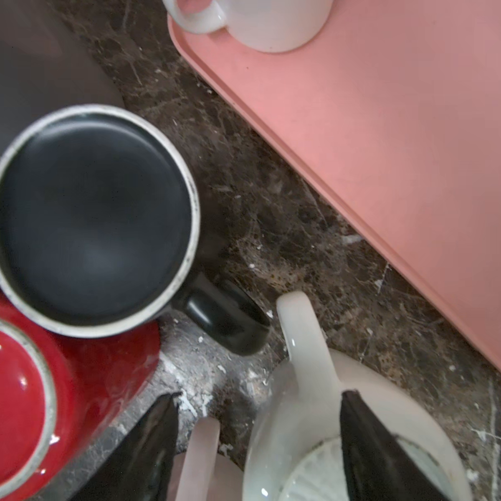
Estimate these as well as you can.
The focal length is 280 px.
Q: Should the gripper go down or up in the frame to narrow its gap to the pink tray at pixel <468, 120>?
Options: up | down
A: up
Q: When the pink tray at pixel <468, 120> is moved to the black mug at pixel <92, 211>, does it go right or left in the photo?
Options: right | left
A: left
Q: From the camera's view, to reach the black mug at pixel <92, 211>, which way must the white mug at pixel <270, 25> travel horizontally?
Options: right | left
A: left
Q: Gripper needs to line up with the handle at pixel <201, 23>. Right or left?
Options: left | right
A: left
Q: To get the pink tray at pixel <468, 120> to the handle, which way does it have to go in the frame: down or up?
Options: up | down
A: up
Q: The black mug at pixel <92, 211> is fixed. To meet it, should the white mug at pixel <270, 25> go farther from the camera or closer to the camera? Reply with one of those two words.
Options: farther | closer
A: closer
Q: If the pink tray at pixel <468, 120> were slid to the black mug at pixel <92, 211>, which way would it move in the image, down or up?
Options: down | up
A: down
